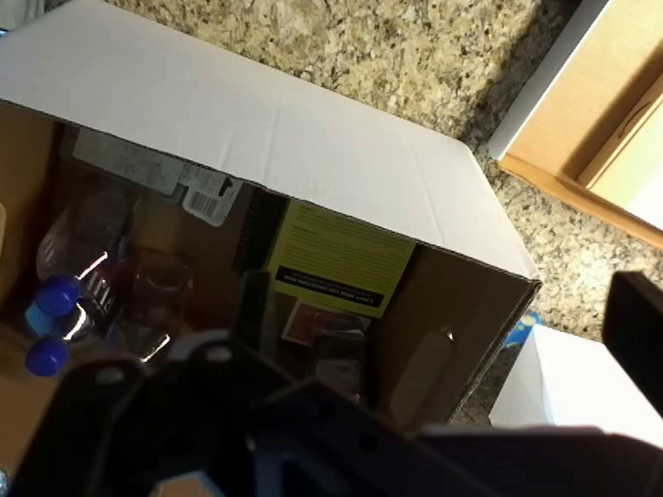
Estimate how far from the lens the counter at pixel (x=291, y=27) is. About 567 mm from the camera.
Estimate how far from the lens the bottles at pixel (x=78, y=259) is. About 530 mm from the camera.
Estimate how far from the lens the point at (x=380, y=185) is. About 446 mm from the camera.
